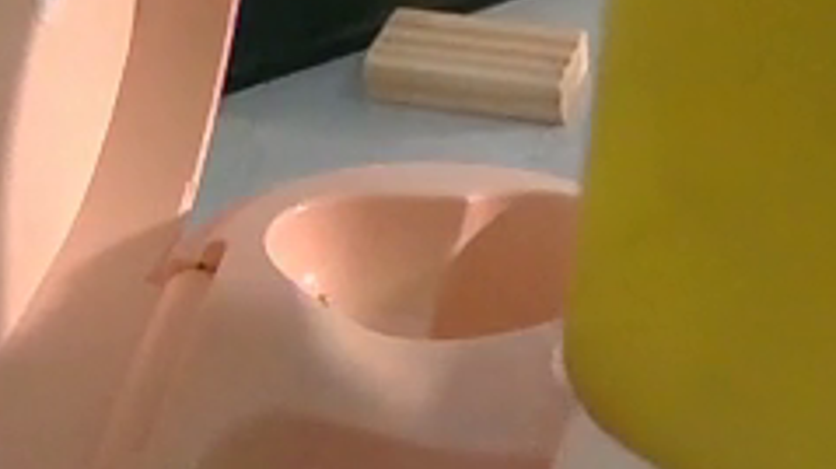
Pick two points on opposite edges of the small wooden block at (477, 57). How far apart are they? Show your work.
True size ≈ 3.0 cm
Endpoints: (471, 114), (482, 16)
Size in the image = √((482 - 471)² + (114 - 16)²) = 99 px
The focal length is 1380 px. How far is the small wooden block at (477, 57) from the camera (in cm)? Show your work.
Depth = focal length × true size / size in the image = 1380 × 3.0 / 99 = 41.8 cm
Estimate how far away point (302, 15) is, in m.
0.418
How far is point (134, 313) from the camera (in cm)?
8.1
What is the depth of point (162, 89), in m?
0.093
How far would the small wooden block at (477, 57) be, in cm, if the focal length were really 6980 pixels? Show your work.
Depth = focal length × true size / size in the image = 6980 × 3.0 / 99 = 211.5 cm
